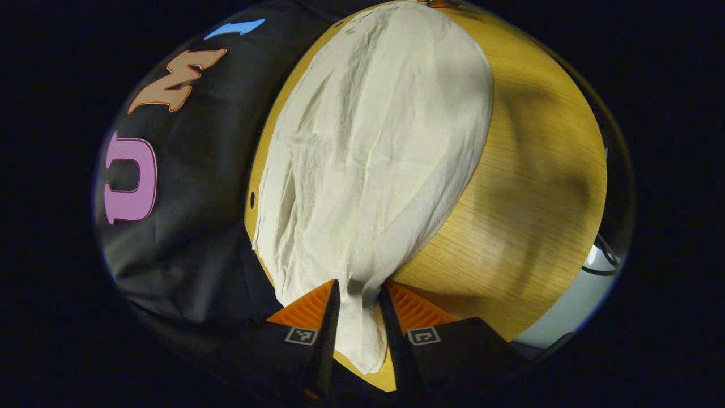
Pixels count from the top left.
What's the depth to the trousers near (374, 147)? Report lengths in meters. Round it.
It's 0.13m away.
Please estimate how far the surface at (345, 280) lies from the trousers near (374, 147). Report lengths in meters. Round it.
~0.13m
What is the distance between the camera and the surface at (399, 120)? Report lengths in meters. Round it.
Somewhere near 0.12m.
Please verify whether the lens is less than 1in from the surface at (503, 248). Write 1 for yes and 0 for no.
0
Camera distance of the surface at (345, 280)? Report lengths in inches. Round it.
Looks like 6in.
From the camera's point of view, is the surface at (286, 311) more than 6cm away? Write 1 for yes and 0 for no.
1
